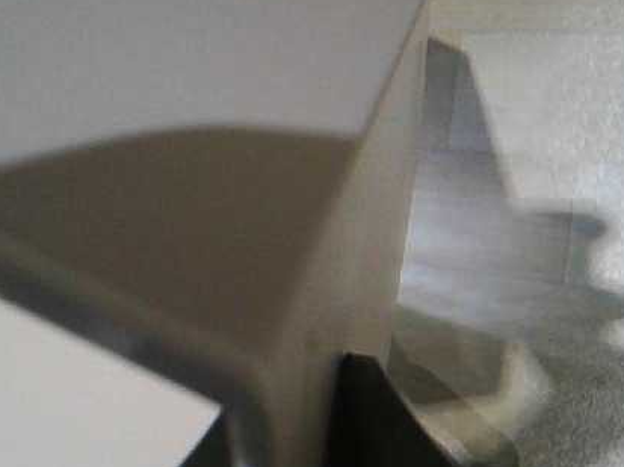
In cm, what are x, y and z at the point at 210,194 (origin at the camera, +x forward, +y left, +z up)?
(8.9, 1.2, 0.5)

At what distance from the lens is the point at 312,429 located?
102 mm

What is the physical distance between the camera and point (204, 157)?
9.2 cm

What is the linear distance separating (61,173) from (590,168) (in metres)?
0.740

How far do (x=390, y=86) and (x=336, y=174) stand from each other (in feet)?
0.103

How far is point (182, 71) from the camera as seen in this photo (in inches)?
4.26

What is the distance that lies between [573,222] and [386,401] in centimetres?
70.8

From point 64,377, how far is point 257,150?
0.774 ft

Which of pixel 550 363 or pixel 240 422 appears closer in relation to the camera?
pixel 240 422

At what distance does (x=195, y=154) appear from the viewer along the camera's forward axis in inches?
3.61

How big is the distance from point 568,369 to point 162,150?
2.413 ft

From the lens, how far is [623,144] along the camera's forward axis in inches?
29.25

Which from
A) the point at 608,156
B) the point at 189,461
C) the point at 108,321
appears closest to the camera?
the point at 108,321

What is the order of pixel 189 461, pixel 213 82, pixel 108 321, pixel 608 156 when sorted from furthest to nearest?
1. pixel 608 156
2. pixel 213 82
3. pixel 189 461
4. pixel 108 321

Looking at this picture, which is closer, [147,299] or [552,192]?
[147,299]

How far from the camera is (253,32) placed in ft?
0.428

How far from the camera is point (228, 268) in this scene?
0.077 m

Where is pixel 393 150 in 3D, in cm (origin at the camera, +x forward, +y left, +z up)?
(15.2, -1.7, 1.7)

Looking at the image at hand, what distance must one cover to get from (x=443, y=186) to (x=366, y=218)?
698 mm

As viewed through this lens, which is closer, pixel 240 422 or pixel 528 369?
pixel 240 422

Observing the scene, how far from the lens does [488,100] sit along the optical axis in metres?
0.791

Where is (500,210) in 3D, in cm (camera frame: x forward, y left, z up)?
(78.5, -19.8, 2.4)

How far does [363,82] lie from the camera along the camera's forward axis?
116 mm
